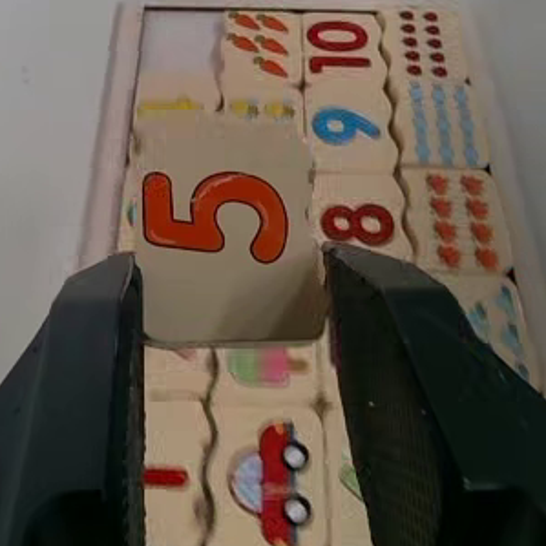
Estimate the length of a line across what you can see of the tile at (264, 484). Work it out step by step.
Actual size ≈ 2.7 cm
Edges: (209, 484), (324, 484)
Apparent size = 324 − 209 = 115 px
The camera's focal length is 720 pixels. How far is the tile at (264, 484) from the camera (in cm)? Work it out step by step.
Distance = focal length × actual size / apparent size = 720 × 2.7 / 115 = 16.9 cm
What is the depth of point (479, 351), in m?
0.07
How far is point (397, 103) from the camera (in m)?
0.23
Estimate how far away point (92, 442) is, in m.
0.06
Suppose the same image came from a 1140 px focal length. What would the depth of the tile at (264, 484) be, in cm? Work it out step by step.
Distance = focal length × actual size / apparent size = 1140 × 2.7 / 115 = 26.8 cm
